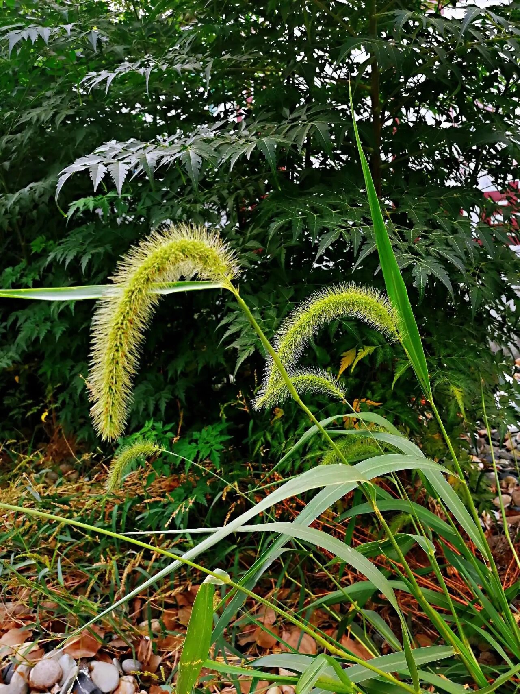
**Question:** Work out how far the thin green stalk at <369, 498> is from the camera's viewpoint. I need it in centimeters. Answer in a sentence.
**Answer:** The distance between the lens and the thin green stalk at <369, 498> is 52.7 centimetres.

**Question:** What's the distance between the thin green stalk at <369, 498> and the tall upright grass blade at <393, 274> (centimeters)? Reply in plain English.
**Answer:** Straight-line distance, the thin green stalk at <369, 498> to the tall upright grass blade at <393, 274>: 15.8 centimetres.

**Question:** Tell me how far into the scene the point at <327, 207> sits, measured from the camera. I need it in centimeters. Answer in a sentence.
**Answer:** The point at <327, 207> has a depth from the camera of 81.8 centimetres.

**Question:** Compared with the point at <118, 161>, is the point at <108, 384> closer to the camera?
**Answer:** Yes.

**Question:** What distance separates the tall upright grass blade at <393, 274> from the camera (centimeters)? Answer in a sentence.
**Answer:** From where the picture was taken, the tall upright grass blade at <393, 274> is about 54.9 centimetres away.

